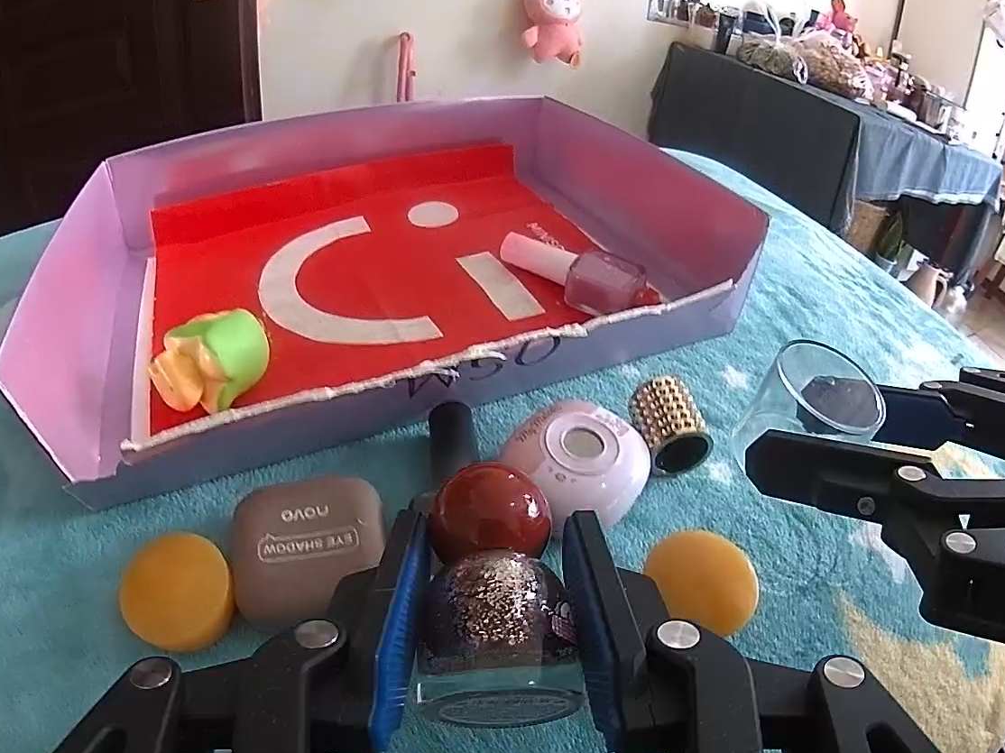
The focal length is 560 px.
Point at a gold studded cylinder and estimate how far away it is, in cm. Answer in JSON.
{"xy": [666, 415], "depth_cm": 19.2}
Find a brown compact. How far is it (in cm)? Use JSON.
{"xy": [299, 537], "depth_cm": 14.9}
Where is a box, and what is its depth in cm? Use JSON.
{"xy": [74, 353], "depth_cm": 18.2}
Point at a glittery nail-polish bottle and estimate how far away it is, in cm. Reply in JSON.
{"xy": [495, 619], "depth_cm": 8.9}
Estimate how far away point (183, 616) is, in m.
0.13
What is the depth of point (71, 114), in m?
0.72
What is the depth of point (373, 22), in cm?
103.5
